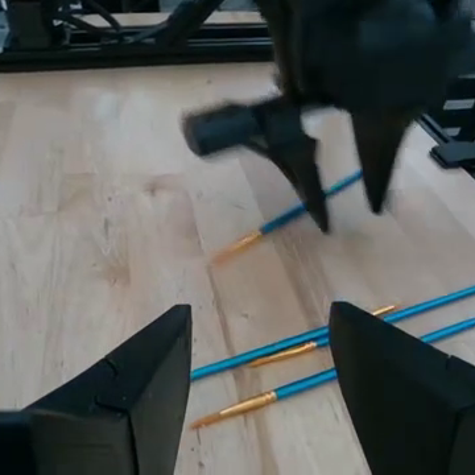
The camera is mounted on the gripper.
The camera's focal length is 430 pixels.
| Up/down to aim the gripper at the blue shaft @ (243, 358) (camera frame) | down |
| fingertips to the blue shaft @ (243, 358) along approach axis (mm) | 90 |
